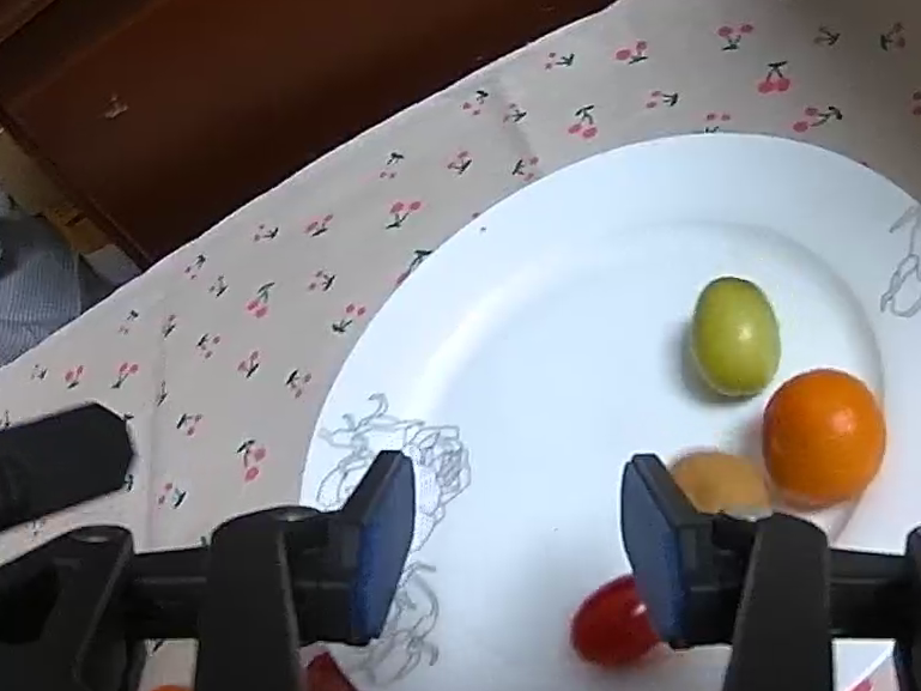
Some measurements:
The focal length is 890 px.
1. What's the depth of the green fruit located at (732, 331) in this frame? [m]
0.227 m
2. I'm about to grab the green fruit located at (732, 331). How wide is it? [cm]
2.4 cm
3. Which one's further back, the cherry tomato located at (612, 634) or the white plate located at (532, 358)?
the white plate
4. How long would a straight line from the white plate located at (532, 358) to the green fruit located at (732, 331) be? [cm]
7.2 cm
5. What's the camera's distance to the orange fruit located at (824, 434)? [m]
0.186 m
